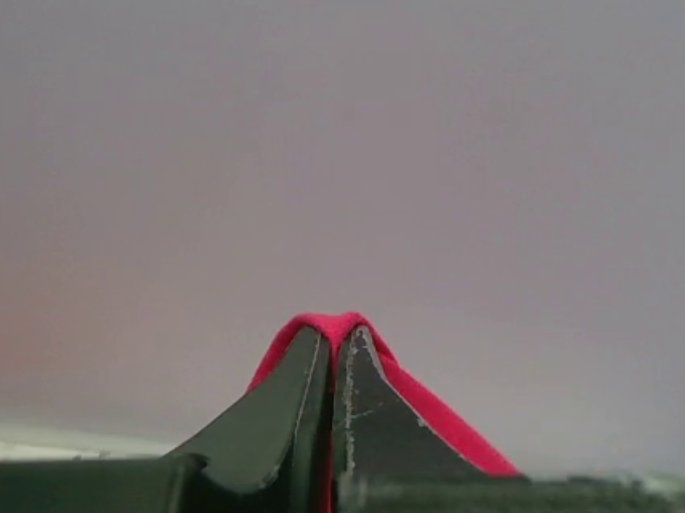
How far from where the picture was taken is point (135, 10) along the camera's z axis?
443 mm

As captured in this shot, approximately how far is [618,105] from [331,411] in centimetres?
51.4

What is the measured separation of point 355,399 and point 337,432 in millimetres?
11

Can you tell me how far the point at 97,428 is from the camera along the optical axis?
0.69 m

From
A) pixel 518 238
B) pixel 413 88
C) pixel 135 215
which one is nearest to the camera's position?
pixel 413 88

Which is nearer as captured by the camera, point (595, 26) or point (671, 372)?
point (595, 26)

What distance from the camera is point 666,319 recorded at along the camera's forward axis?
687 millimetres

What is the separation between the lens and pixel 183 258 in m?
0.57

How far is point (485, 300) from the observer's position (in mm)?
638

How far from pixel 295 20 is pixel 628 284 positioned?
0.44m

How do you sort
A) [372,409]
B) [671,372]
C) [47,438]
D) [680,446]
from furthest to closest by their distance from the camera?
1. [680,446]
2. [671,372]
3. [47,438]
4. [372,409]

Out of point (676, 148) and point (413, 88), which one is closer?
point (413, 88)

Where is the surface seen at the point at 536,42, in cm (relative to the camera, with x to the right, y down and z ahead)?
(15.5, -17.1, 48.5)

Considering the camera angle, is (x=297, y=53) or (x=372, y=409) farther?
(x=297, y=53)

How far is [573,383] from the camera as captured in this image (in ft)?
2.40

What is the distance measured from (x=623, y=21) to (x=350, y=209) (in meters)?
0.27

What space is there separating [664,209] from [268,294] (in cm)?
39.5

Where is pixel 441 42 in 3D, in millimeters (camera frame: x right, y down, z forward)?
(78, -167, 477)

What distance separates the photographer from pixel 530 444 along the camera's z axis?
0.79 meters

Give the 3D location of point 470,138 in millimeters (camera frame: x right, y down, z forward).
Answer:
(110, -101, 528)

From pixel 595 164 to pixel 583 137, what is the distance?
33 mm

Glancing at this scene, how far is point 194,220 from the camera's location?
548 mm

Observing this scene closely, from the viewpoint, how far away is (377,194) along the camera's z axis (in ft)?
1.81
